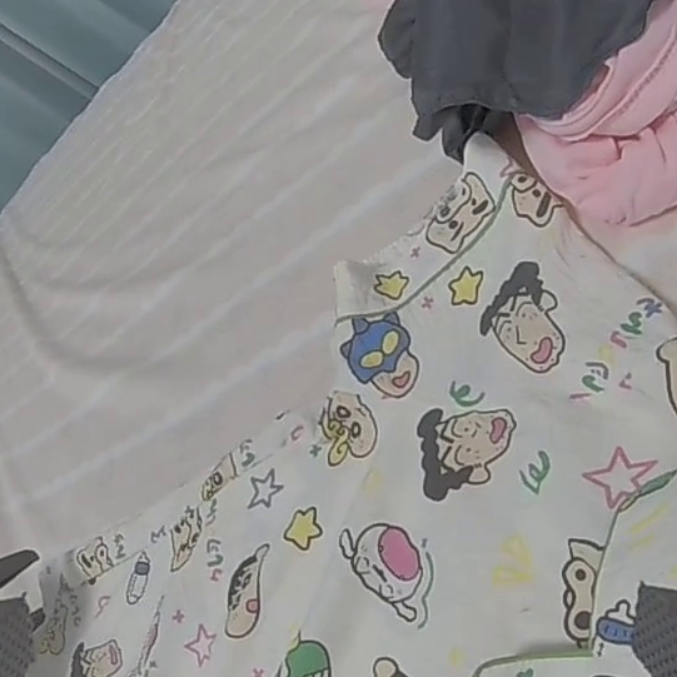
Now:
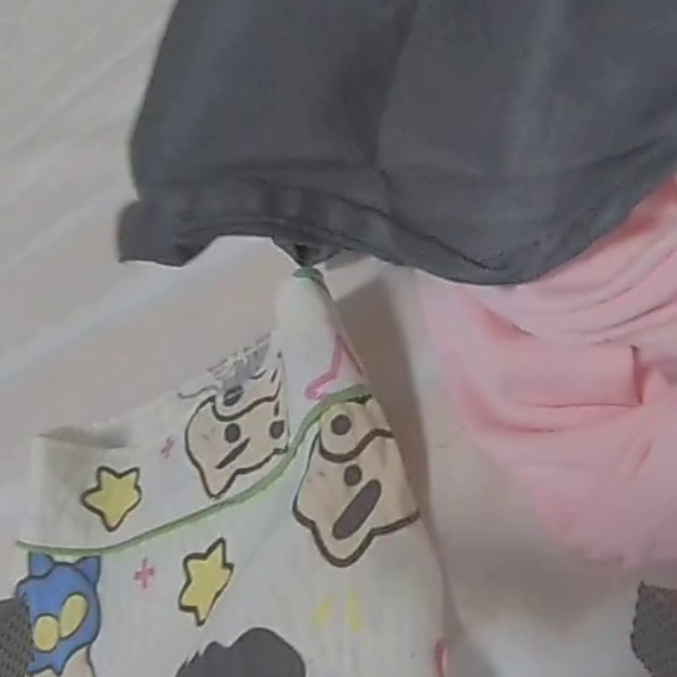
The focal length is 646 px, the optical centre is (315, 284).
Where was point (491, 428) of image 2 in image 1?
[570, 184]
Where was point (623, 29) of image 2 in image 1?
[584, 21]
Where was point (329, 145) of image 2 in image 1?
[489, 75]
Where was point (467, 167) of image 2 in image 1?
[537, 77]
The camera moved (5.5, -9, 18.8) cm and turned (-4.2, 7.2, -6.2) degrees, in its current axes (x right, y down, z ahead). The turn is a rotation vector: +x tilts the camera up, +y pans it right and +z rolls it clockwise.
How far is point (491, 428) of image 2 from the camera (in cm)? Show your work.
In image 1: (570, 184)
Lens distortion: too large to triangulate
Depth ≈ 13.2 cm
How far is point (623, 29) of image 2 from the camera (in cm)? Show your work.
In image 1: (584, 21)
Lens distortion: too large to triangulate
Depth ≈ 9.4 cm
